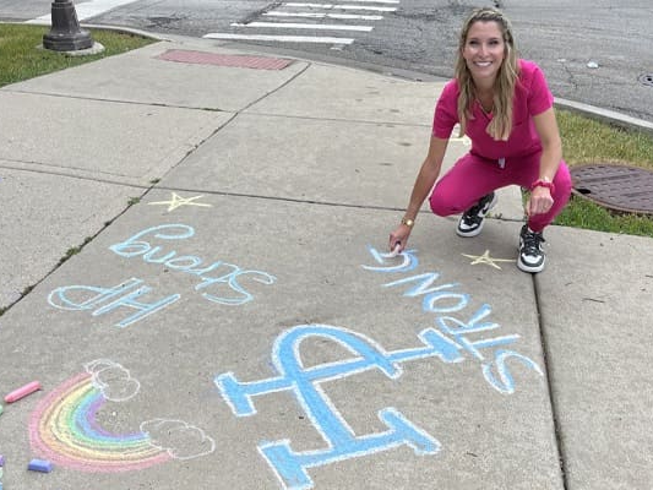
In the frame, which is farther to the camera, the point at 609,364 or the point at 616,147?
the point at 616,147

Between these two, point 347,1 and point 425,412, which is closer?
point 425,412

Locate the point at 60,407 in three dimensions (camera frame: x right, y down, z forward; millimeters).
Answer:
(-923, 564, 2486)

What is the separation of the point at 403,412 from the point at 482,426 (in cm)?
27

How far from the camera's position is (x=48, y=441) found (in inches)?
92.0

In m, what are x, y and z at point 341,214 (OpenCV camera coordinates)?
(0.08, -0.17, 4.12)

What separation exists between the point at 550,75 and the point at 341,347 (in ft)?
20.8

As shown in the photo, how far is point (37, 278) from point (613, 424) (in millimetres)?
2527

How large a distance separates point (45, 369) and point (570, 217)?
2.98 metres

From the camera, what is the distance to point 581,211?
426cm

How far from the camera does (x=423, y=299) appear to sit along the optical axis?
3.25 m

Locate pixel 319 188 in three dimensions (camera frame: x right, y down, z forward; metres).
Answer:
(-0.05, -0.36, 4.48)

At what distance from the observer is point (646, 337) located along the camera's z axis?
3.02 m

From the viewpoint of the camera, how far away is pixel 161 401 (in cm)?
253

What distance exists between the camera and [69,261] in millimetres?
3476

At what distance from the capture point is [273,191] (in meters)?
4.38

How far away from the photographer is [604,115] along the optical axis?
247 inches

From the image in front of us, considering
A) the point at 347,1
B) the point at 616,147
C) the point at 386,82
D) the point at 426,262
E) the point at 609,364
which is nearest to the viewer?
the point at 609,364

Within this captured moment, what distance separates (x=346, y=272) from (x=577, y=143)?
288 centimetres

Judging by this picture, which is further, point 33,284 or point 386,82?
point 386,82

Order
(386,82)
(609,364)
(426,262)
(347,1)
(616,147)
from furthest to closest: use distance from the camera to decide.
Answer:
(347,1) > (386,82) > (616,147) > (426,262) > (609,364)

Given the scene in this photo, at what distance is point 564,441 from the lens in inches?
95.4

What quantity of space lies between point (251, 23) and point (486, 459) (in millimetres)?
10199
